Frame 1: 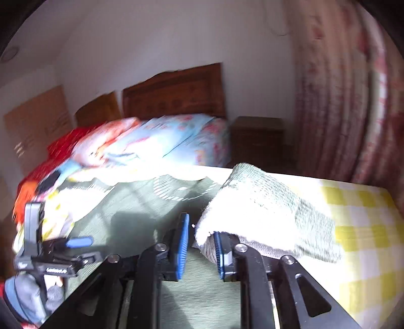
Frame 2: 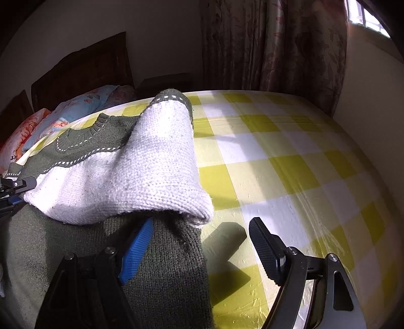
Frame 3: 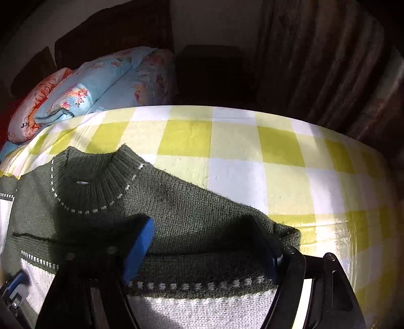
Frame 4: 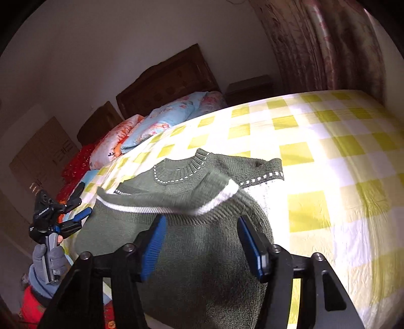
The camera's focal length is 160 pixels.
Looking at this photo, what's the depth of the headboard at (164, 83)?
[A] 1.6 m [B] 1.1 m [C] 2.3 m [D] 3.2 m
[A]
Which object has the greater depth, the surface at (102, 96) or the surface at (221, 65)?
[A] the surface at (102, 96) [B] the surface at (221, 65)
[A]
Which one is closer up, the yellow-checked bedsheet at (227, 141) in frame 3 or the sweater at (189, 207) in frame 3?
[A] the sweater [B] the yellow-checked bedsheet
[A]
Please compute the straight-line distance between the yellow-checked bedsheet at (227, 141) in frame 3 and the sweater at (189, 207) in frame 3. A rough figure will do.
0.1 m
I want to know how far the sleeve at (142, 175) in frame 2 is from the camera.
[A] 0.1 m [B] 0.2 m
[A]
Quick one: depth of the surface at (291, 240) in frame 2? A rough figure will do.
0.1 m
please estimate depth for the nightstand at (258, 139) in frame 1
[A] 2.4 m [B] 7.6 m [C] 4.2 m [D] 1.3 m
[D]
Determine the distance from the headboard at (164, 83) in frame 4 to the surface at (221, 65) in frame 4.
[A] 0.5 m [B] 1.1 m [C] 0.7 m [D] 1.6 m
[C]
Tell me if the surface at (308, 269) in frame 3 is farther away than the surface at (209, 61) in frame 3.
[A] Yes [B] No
[B]
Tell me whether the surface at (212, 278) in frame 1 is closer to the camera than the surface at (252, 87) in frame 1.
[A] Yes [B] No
[A]
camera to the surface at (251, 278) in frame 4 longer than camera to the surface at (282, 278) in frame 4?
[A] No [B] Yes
[B]
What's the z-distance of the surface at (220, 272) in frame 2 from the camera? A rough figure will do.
0.1 m
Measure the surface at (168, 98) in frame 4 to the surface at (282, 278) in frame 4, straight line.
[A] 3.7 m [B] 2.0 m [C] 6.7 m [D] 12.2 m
[B]
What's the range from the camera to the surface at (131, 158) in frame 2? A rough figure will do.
0.1 m
